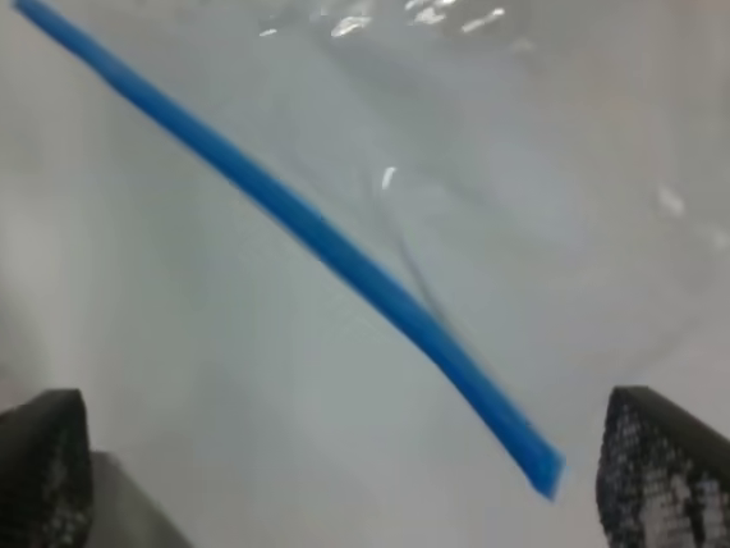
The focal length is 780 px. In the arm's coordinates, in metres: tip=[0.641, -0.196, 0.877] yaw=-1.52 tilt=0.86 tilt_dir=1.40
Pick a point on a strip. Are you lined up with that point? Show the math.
Strip: pixel (281, 209)
Going straight down, the gripper lands at: (710, 273)
Gap right in the image: about -0.186 m
Gap up in the image: about -0.010 m, after correcting for the viewing angle (in raw pixels, the point is above the landing spot)
Image right, in the arm's axes = (cos(yaw), sin(yaw)) = (cos(-1.52), sin(-1.52)) = (0.051, -0.999)
Image up, in the arm's axes = (-sin(yaw), cos(yaw)) = (0.999, 0.051)
Move = gap right * image right + gap up * image up = -0.186 * (0.051, -0.999) + (-0.010) * (0.999, 0.051) = (-0.019, 0.185) m
Target = tip + move = (0.641, -0.196) + (-0.019, 0.185) = (0.622, -0.011) m
Distance to move = sqrt((-0.019)^2 + 0.185^2) = 0.186 m
Lined up (within 0.02 m)? 0.186 >= 0.02, so no
